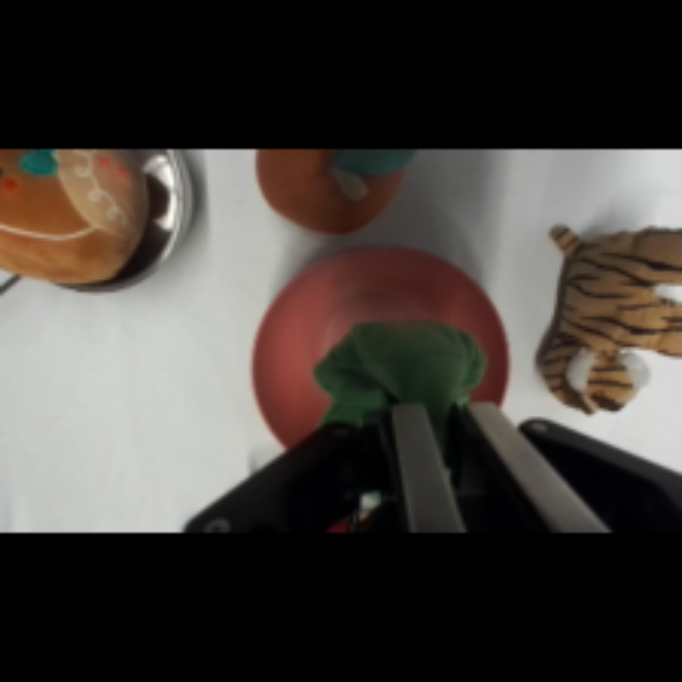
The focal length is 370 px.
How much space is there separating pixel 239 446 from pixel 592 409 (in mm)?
287

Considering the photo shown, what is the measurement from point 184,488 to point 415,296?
0.281 m

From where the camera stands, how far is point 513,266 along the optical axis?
28.8 cm

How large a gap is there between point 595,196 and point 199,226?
0.297m

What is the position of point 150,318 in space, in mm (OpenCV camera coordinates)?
(-158, -23, 303)

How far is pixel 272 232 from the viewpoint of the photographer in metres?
0.282

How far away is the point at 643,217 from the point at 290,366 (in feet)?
0.949

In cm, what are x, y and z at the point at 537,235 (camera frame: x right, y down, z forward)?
(14.9, -8.4, 28.1)

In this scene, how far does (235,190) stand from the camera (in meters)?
0.274

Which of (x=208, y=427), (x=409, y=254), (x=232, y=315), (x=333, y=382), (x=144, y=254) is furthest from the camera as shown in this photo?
(x=208, y=427)

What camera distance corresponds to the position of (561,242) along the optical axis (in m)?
0.279

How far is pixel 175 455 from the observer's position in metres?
0.342

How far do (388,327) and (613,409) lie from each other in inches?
8.62

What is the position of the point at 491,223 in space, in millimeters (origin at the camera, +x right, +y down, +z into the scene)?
(113, -93, 279)

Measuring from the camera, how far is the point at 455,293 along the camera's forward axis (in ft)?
0.846

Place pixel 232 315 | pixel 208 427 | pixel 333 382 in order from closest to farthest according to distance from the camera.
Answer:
pixel 333 382 → pixel 232 315 → pixel 208 427

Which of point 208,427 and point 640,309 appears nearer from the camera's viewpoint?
point 640,309

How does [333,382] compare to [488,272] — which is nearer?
[333,382]

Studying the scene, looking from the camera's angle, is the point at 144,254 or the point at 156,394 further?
the point at 156,394

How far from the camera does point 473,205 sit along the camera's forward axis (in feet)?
0.904

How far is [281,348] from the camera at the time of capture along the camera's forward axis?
275 millimetres

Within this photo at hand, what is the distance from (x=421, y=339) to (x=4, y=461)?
0.417m

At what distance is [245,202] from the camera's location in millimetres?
276
